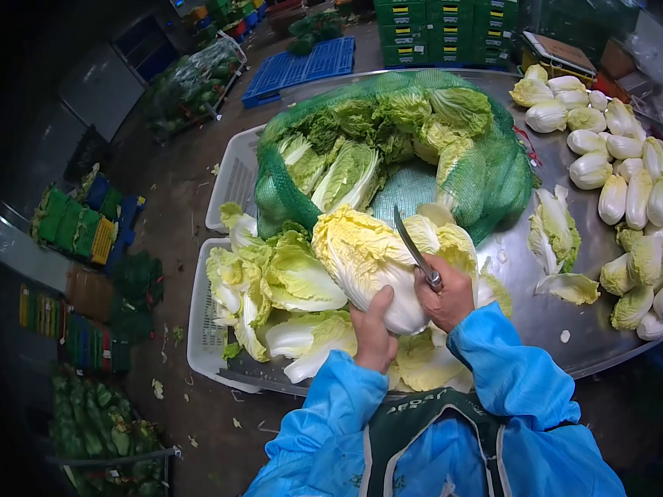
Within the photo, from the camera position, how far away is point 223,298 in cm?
64.1

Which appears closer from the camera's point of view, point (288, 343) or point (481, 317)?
point (481, 317)

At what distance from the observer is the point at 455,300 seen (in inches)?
10.90

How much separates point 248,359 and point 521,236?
0.787m

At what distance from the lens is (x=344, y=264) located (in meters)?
0.326

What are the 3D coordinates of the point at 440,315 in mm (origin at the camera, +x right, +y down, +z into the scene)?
(134, 84, 288)

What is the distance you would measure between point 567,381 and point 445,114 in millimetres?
610

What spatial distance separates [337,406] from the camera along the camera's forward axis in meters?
0.300

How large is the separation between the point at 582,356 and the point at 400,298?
1.862 ft

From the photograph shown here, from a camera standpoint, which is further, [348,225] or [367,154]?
[367,154]

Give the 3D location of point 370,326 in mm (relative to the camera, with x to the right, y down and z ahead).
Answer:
(49, 100, 312)

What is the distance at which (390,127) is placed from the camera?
22.82 inches

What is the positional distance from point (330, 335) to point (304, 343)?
0.064m

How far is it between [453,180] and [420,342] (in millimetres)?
365

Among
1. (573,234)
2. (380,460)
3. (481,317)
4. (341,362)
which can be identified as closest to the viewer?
(380,460)

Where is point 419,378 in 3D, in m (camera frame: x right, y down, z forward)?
(0.172, 0.270, 0.452)

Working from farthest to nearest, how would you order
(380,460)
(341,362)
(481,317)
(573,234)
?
1. (573,234)
2. (341,362)
3. (481,317)
4. (380,460)

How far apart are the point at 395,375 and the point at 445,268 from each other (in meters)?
0.267

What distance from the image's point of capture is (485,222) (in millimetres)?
483

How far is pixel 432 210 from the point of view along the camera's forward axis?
53.2 centimetres

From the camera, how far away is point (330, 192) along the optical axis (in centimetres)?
59.6

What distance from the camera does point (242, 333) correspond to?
59.8 cm

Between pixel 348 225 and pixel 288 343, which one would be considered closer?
pixel 348 225
